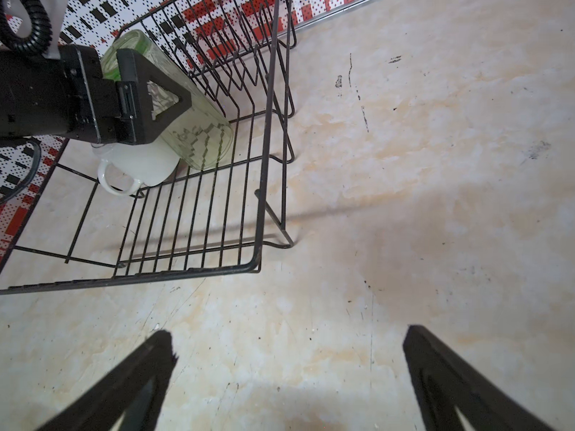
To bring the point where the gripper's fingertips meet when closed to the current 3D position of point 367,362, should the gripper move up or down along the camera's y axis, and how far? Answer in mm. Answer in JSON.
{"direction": "down", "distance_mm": 67}

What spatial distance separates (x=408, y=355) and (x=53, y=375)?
468 millimetres

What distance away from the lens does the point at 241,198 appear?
12.86 inches

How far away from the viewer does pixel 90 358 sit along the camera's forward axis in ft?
1.064

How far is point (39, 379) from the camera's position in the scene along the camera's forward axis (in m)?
0.346

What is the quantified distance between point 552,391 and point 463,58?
0.308 m

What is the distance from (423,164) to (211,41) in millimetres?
511

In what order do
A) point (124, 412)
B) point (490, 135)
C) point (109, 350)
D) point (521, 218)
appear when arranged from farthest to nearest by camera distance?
point (109, 350) > point (490, 135) > point (521, 218) > point (124, 412)

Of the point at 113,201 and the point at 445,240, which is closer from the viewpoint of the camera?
the point at 445,240

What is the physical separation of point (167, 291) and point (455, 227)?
334 mm

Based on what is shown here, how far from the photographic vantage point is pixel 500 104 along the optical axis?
0.241 metres

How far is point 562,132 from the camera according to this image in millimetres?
211

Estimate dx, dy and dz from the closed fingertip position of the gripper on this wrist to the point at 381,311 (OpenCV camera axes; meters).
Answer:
(0.083, 0.031, 0.119)

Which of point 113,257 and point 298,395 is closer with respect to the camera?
point 298,395

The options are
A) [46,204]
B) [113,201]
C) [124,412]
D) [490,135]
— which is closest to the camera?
[124,412]

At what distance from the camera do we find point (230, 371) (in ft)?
0.809

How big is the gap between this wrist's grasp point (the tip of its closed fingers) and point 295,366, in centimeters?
15.3

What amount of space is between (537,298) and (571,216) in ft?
0.228

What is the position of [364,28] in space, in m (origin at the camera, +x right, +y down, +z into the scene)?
(0.118, -0.268, 0.363)

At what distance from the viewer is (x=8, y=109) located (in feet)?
0.531

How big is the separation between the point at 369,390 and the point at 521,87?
1.014 ft

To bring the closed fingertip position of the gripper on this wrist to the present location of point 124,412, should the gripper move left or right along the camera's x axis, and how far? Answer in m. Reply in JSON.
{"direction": "left", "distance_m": 0.041}

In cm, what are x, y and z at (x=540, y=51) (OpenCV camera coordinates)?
(26.4, -16.1, 24.6)

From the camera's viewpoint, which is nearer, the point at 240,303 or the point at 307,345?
the point at 307,345

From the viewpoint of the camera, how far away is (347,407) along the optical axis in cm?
19.9

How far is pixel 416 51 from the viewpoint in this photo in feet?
1.010

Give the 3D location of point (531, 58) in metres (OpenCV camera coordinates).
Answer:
(0.256, -0.155, 0.247)
